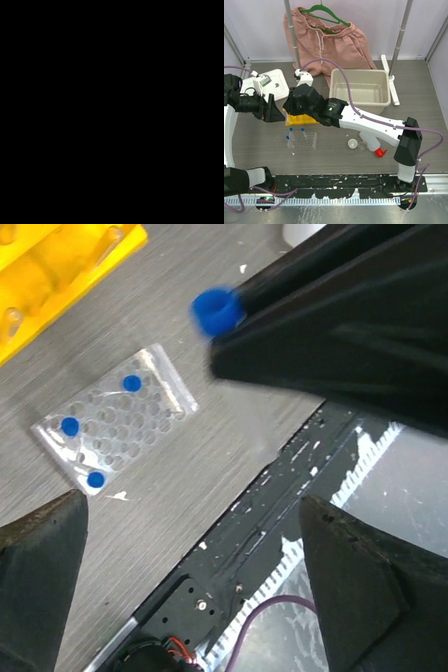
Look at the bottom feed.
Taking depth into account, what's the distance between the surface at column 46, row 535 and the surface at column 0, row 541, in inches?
0.6 in

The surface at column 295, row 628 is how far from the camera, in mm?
522 mm

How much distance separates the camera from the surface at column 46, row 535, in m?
0.107 m

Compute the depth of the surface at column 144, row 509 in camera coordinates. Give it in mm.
403 mm

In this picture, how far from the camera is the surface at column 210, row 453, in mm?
441 mm

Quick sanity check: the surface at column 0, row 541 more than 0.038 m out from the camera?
yes

